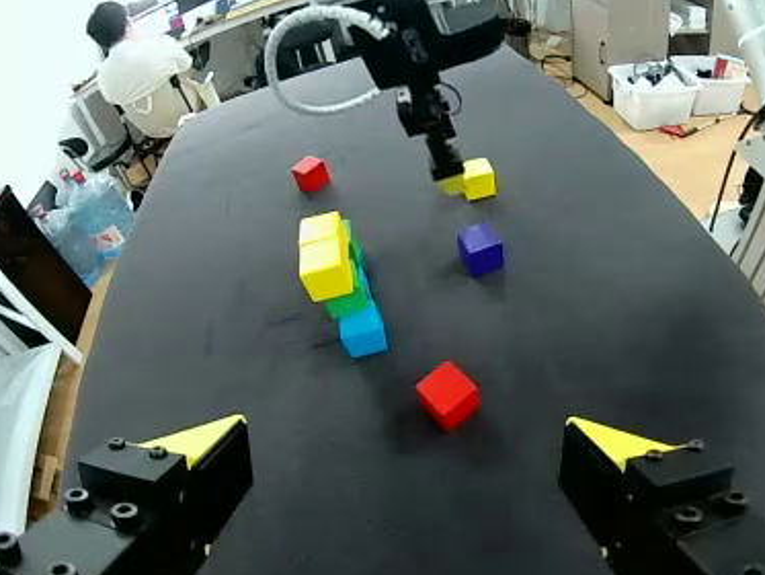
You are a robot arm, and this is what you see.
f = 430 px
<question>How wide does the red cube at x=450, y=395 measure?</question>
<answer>around 34 millimetres</answer>
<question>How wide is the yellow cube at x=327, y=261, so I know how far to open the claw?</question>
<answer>around 35 millimetres</answer>
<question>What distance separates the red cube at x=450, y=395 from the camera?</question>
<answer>around 272 millimetres</answer>
